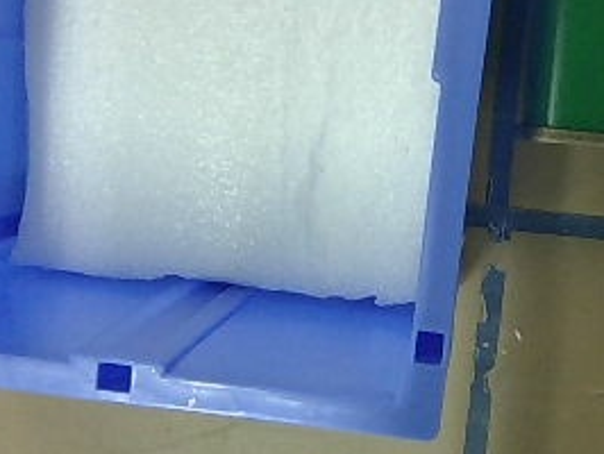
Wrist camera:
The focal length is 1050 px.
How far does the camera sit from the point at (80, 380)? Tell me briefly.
13.2 inches or so.
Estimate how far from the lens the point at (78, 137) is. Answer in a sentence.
Its depth is about 17.1 inches.
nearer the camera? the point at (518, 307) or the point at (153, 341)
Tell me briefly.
The point at (153, 341), it seems.
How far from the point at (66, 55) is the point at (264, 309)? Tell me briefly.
Straight line: 5.0 inches.
